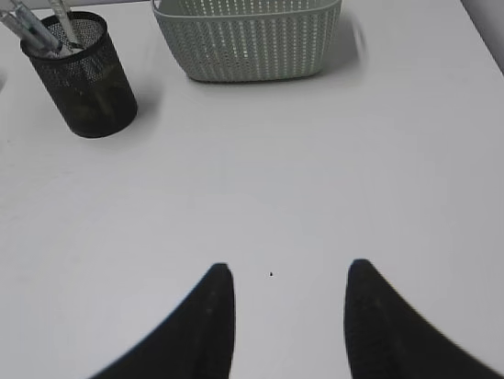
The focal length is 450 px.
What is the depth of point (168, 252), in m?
0.38
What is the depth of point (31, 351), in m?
0.34
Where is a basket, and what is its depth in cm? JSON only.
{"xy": [247, 41], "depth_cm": 47.3}
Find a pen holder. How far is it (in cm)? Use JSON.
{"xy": [83, 79], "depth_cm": 42.9}
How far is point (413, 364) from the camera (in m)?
0.07
